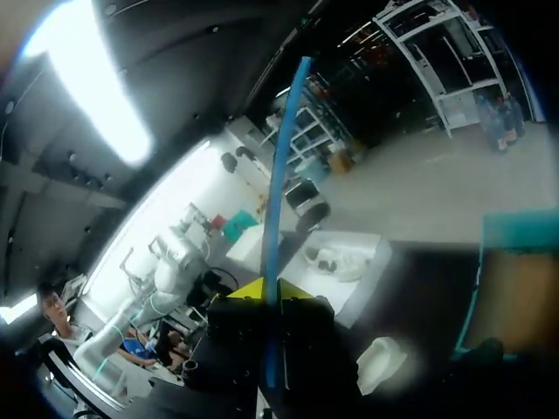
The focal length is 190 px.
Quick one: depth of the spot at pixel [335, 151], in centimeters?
310.8 cm

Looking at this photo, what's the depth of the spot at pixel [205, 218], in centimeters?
164.4 cm

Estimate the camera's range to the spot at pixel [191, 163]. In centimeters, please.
424.9 cm

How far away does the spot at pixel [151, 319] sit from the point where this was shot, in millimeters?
555 mm

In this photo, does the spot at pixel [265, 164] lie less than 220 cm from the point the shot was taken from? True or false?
false

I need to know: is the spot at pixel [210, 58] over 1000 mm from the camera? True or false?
true

